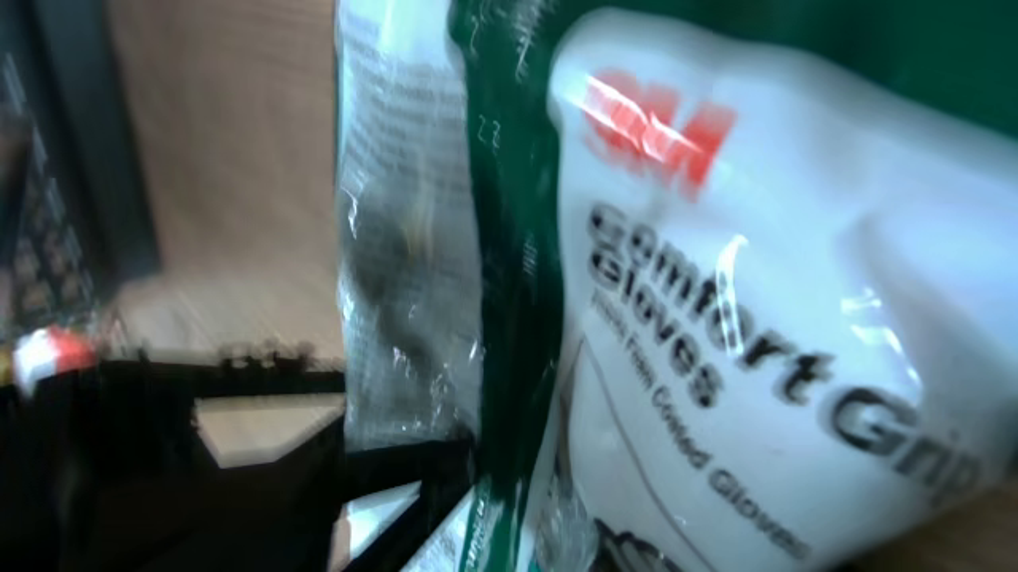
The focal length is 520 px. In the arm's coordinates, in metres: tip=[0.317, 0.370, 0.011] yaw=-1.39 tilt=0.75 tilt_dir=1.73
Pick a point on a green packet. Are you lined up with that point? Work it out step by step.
Green packet: pixel (743, 153)
Where the gripper would land if lowered straight down: (557, 432)
Offset right in the picture ≈ 0.025 m
Offset up in the picture ≈ 0.058 m
Picture right, in the arm's axes = (cos(yaw), sin(yaw)) = (cos(-1.39), sin(-1.39)) = (0.180, -0.984)
Picture up, in the arm's axes = (-sin(yaw), cos(yaw)) = (0.984, 0.180)
Move = offset right · picture right + offset up · picture up = 0.025 · (0.180, -0.984) + 0.058 · (0.984, 0.180) = (0.062, -0.014) m
New position = tip + move = (0.317, 0.370) + (0.062, -0.014) = (0.379, 0.356) m
Distance to move = √(0.062² + (-0.014)²) = 0.064 m
Lined up (within 0.02 m)? 0.064 ≥ 0.02, so no
